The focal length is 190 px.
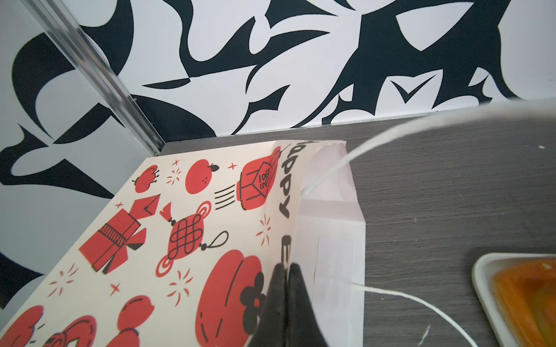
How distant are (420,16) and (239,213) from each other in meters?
0.409

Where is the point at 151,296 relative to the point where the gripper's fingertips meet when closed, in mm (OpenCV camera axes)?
(-92, 34, 40)

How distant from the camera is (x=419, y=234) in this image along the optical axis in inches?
10.20

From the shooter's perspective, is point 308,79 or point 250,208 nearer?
point 250,208

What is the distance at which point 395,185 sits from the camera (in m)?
0.310

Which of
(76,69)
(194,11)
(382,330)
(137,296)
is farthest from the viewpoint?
(76,69)

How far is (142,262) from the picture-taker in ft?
0.506

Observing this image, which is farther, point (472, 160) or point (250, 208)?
point (472, 160)

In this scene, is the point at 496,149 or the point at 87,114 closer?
the point at 496,149

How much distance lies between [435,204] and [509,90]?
34.2 cm

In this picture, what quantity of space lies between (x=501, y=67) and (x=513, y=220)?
297mm

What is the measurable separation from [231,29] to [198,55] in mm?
80

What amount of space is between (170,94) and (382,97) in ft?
1.487

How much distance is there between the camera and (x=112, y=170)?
0.397 m

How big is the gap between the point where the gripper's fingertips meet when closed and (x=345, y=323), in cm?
16.9

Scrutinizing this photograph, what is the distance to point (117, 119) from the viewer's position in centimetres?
41.4

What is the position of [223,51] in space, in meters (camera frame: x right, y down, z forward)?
(-0.112, -0.199, 0.357)

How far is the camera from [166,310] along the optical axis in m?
0.125

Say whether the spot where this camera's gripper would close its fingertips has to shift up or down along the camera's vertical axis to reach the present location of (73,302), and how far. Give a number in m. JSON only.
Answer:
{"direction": "down", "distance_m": 0.045}

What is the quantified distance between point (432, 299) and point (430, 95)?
1.222ft

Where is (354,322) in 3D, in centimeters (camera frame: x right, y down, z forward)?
(7.5, 15.8, 20.9)

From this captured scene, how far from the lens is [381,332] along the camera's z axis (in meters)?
0.204

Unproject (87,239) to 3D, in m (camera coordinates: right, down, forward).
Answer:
(-0.190, 0.065, 0.185)

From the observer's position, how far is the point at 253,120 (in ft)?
1.495

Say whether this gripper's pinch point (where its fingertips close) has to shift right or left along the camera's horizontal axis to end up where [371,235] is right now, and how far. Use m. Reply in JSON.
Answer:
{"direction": "right", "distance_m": 0.120}

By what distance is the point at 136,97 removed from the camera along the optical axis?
418 millimetres

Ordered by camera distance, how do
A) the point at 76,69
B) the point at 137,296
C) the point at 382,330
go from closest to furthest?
the point at 137,296
the point at 382,330
the point at 76,69
